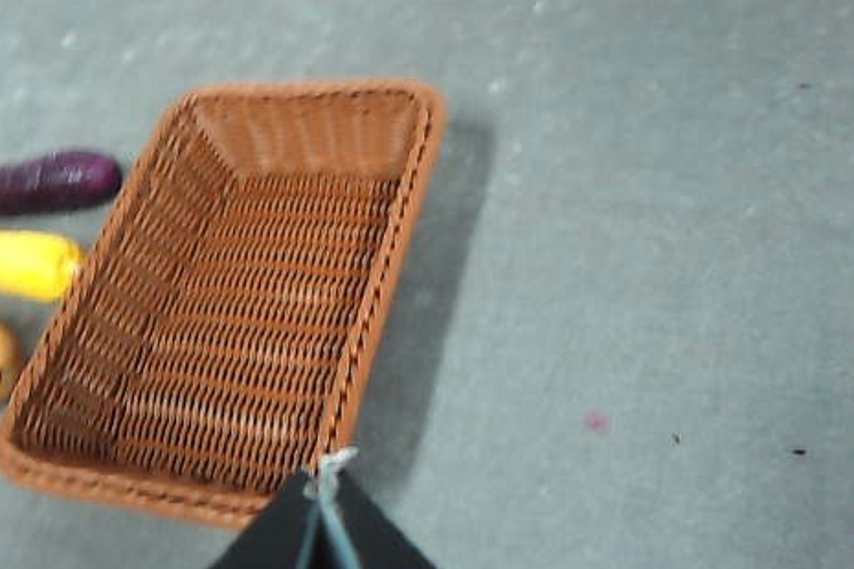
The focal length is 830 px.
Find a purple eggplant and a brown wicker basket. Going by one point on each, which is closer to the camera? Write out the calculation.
Purple eggplant: at (65, 180), depth ≈ 59.0 cm
Brown wicker basket: at (199, 366), depth ≈ 49.7 cm
Depths: 49.7 < 59.0
Answer: brown wicker basket
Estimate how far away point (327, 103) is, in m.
0.50
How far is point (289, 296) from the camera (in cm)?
50.7
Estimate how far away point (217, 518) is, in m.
0.37
